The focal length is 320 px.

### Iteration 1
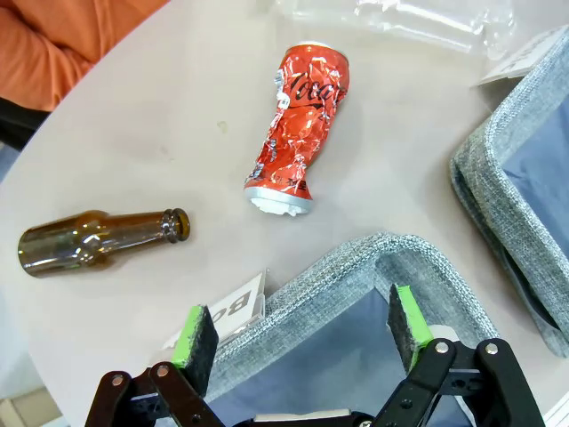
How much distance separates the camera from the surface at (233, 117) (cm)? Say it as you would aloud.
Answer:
Twenty-seven centimetres.
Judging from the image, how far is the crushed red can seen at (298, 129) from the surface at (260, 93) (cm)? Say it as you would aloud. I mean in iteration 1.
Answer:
Seven centimetres.
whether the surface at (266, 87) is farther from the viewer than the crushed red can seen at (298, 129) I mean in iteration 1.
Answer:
Yes.

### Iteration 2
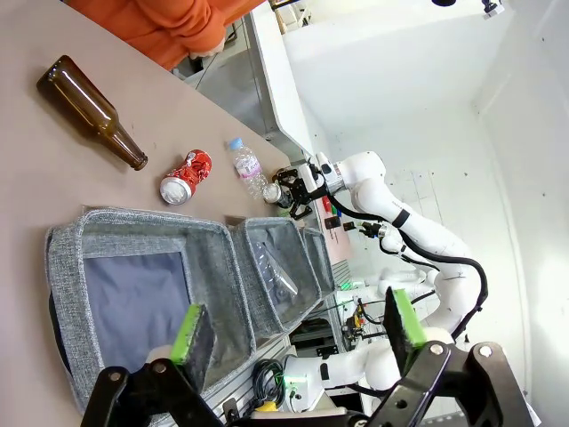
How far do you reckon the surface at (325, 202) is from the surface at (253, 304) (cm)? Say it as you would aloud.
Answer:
Two hundred centimetres.

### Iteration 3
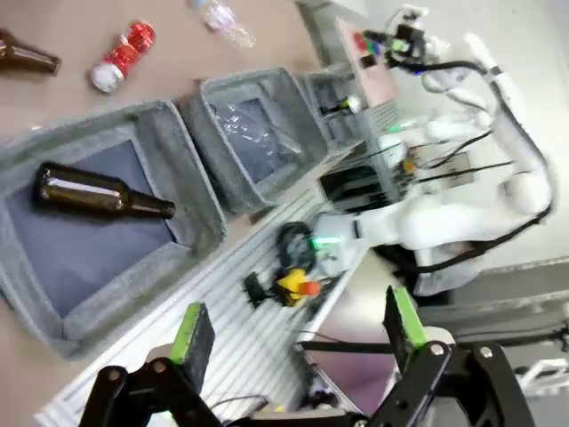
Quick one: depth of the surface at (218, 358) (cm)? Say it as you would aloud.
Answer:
Sixty-six centimetres.

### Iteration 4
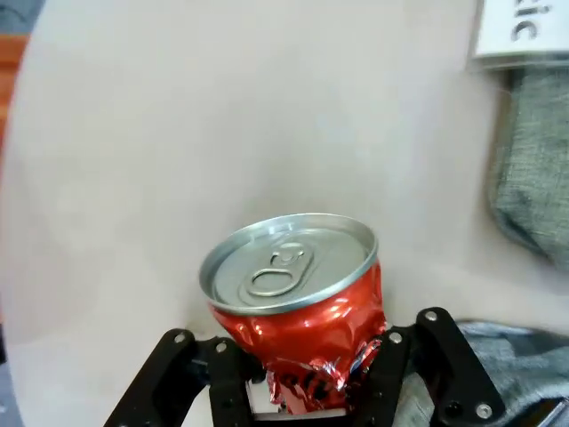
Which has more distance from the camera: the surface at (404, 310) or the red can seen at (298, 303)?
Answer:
The surface at (404, 310).
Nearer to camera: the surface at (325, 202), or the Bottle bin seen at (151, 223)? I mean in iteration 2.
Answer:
The Bottle bin seen at (151, 223).
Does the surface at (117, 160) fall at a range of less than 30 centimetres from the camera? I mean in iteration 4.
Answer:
Yes.
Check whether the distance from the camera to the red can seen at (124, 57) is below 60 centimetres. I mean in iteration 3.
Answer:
Yes.
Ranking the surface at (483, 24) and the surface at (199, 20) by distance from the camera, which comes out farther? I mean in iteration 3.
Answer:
The surface at (483, 24).
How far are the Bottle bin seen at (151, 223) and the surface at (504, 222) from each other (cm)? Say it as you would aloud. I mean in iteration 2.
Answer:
Three hundred fifty-three centimetres.
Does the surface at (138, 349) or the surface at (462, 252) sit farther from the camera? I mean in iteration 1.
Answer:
The surface at (138, 349).
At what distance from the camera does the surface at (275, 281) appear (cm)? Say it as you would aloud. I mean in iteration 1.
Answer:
Twenty-five centimetres.
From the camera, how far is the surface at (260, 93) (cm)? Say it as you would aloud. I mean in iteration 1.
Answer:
Twenty-seven centimetres.
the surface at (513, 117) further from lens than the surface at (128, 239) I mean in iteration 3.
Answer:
Yes.
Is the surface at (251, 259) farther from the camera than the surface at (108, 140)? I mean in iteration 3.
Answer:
Yes.
